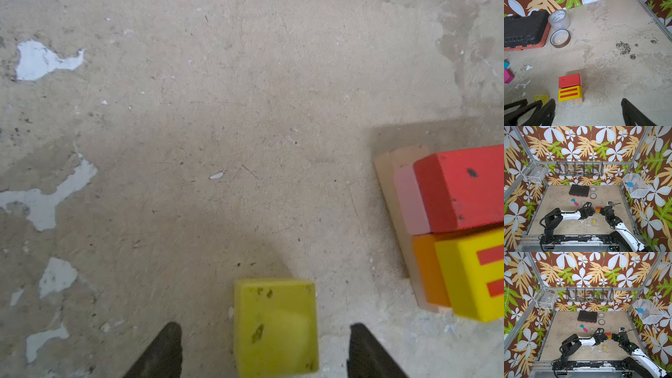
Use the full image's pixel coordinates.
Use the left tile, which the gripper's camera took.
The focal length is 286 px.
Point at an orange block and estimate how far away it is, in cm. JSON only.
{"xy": [428, 270], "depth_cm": 12.7}
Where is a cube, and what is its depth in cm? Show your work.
Position in the image: (276, 329)
Opposite edges: (233, 330), (317, 327)
Size in the image = √((317 - 233)² + (330 - 327)²) = 84 px
True size ≈ 3.1 cm
Distance from the camera = focal length × true size / size in the image = 286 × 3.1 / 84 = 10.6 cm
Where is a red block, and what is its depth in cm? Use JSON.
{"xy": [494, 184], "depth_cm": 11.6}
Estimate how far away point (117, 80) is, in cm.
14.5
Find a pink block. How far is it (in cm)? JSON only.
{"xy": [410, 201], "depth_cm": 13.2}
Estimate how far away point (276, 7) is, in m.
0.173
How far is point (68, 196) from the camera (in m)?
0.129
